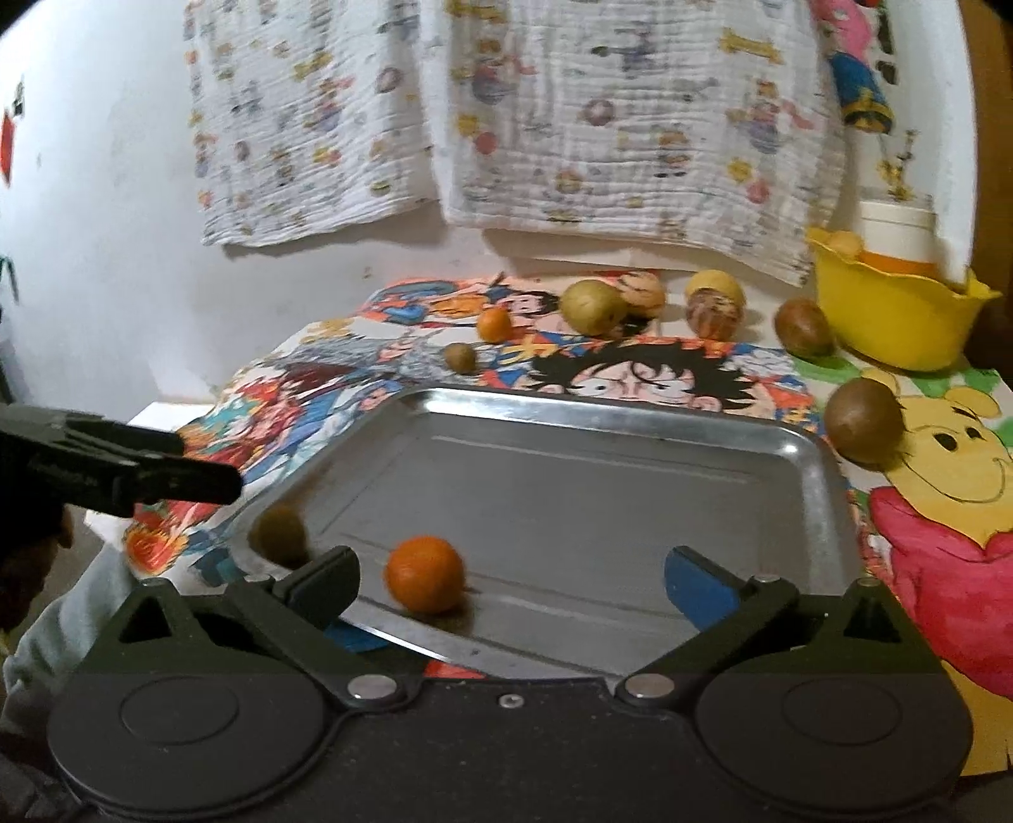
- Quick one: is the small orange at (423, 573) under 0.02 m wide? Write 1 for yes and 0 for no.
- 0
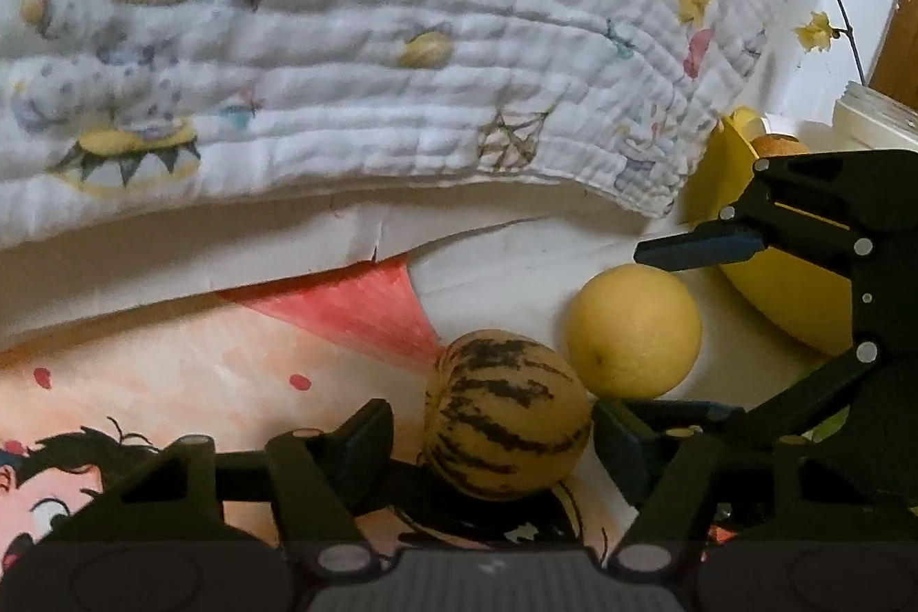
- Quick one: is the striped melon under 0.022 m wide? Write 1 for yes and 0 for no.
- 0
